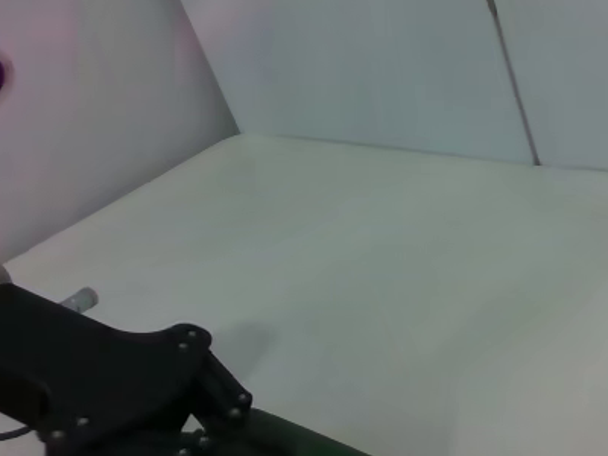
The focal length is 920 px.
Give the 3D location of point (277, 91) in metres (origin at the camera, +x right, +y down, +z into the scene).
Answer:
(-0.024, -0.123, 0.840)

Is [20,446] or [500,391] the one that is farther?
[20,446]

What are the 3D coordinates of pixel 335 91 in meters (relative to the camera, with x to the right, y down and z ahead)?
(0.026, -0.112, 0.765)

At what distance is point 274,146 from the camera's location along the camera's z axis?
880mm

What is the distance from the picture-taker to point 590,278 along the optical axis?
1.558 feet

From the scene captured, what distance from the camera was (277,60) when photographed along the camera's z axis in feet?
2.655

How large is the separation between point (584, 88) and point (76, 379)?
0.355m

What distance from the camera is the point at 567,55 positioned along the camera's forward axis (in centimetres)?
54.3

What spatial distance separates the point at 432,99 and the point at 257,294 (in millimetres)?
196

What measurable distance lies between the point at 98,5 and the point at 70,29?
3.5 centimetres

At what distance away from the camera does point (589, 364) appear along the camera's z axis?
41.1 centimetres

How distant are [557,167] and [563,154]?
15mm

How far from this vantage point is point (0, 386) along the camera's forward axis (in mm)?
343

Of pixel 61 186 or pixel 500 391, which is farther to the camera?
pixel 61 186

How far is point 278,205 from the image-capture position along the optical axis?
0.733 meters

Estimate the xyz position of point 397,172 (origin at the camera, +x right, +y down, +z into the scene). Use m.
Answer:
(0.072, -0.043, 0.708)

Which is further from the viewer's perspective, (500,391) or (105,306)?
(105,306)

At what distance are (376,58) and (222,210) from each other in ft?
0.593

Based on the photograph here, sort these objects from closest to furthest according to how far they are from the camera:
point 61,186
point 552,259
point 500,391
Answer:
point 500,391 < point 552,259 < point 61,186

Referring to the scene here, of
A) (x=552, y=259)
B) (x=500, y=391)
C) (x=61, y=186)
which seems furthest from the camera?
(x=61, y=186)

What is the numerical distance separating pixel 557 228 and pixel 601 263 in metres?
0.056

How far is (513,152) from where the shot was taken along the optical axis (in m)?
0.633

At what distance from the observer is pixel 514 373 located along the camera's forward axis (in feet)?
1.393
